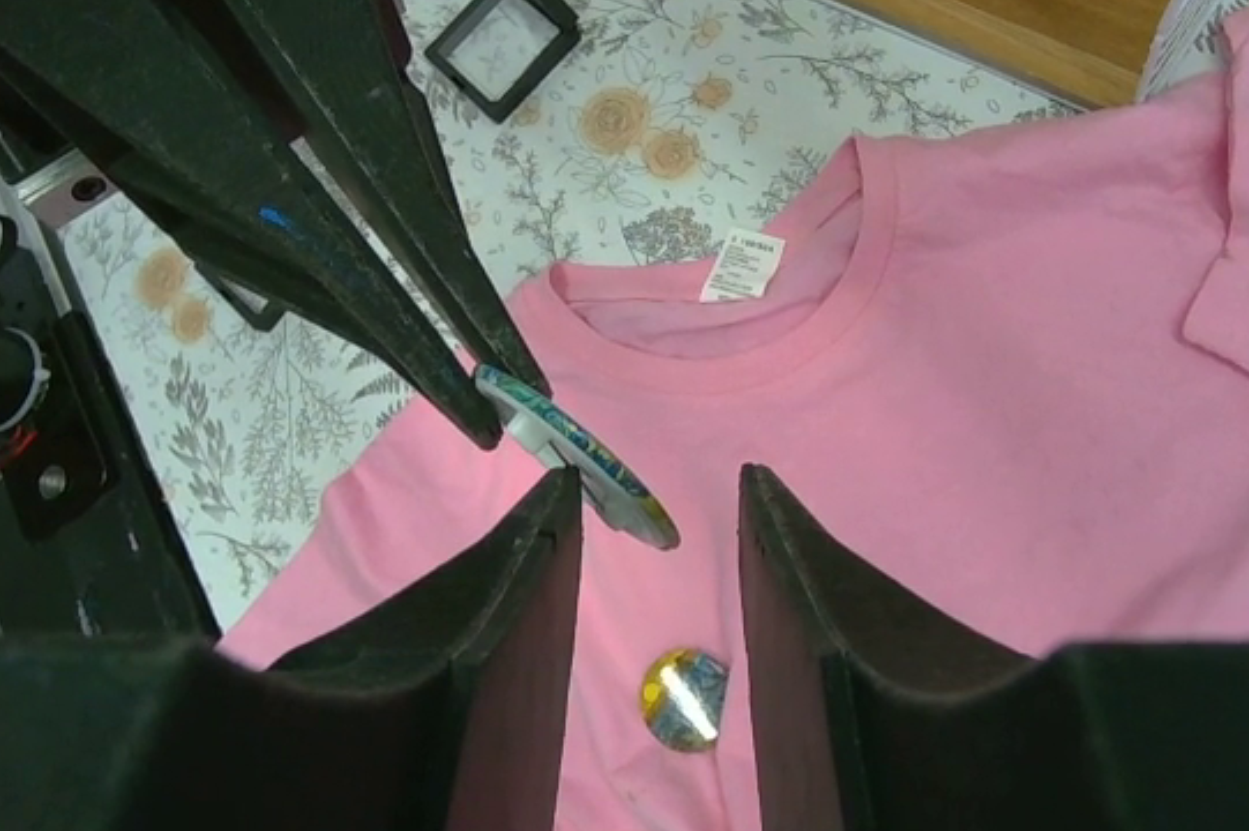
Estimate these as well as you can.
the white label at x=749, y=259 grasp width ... 2.8 centimetres
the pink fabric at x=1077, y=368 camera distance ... 38.8 centimetres
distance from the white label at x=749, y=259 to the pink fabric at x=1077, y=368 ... 15.5 centimetres
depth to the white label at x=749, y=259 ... 44.0 centimetres
